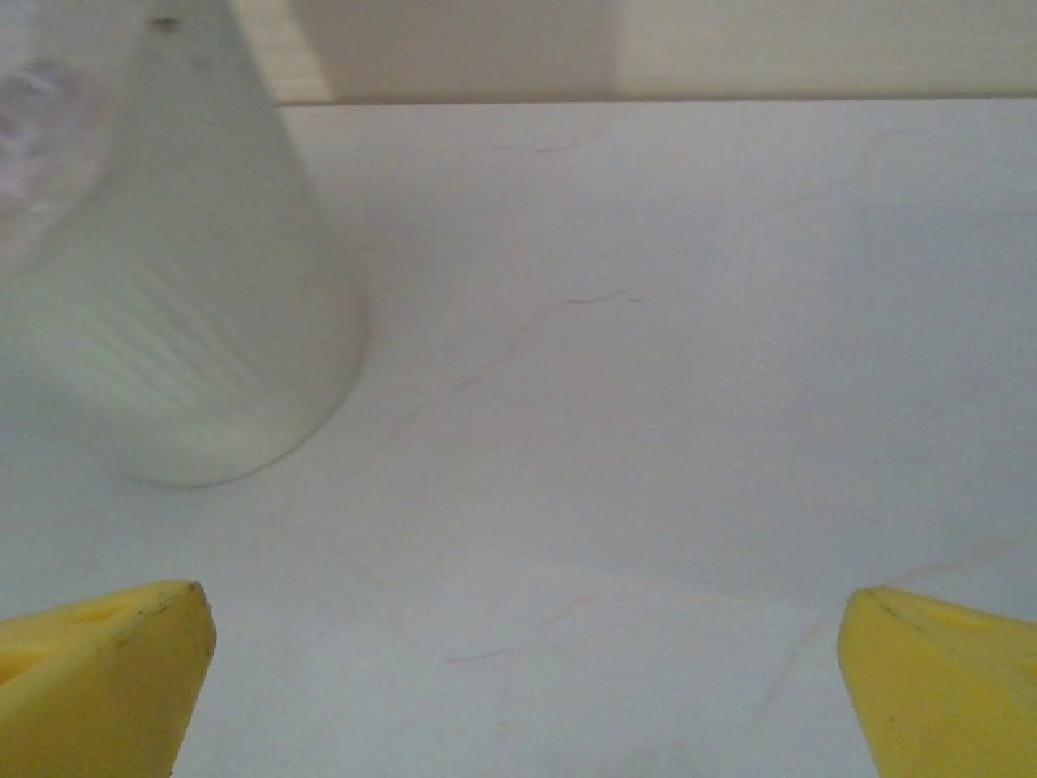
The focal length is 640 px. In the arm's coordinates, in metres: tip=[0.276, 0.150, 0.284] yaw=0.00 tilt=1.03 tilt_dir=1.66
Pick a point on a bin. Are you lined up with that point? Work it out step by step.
Bin: at (177, 324)
Spot straight below the gripper: (599, 736)
Gap right in the image ≈ -0.195 m
Gap up in the image ≈ 0.174 m
Image right, in the arm's axes = (cos(yaw), sin(yaw)) = (cos(0.00), sin(0.00)) = (1.000, 0.000)
Image up, in the arm's axes = (-sin(yaw), cos(yaw)) = (0.000, 1.000)
Move = gap right * image right + gap up * image up = -0.195 * (1.000, 0.000) + 0.174 * (0.000, 1.000) = (-0.195, 0.174) m
Target = tip + move = (0.276, 0.150) + (-0.195, 0.174) = (0.081, 0.324) m
Length of the move = sqrt((-0.195)^2 + 0.174^2) = 0.261 m
Lined up (within 0.02 m)? 0.261 >= 0.02, so no
